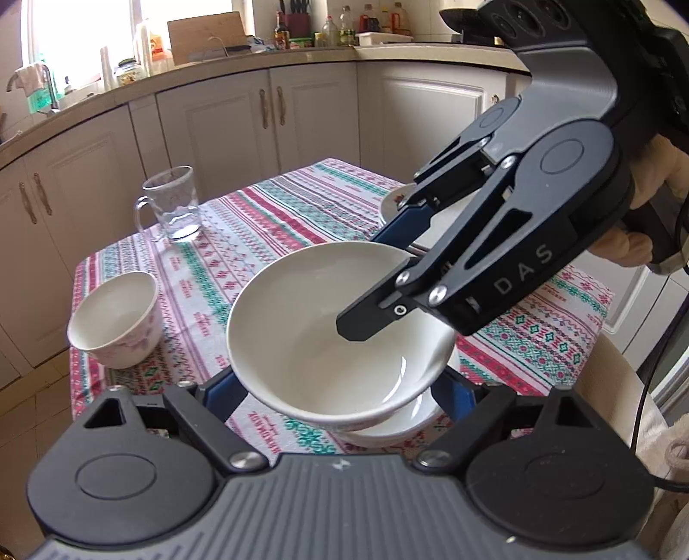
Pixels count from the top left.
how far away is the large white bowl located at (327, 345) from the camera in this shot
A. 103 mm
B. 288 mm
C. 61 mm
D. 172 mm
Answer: D.
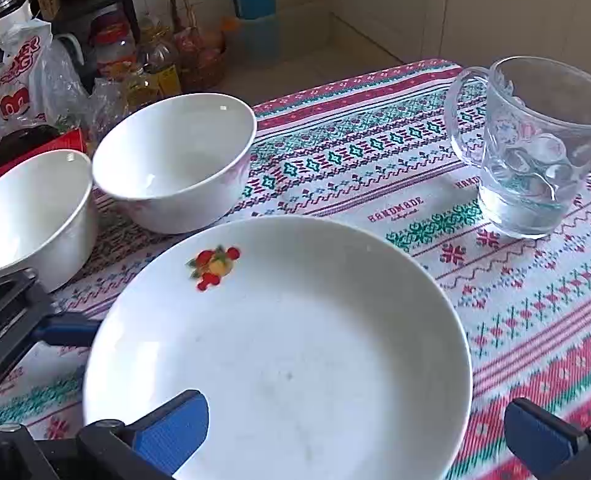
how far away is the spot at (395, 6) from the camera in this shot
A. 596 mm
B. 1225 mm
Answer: B.
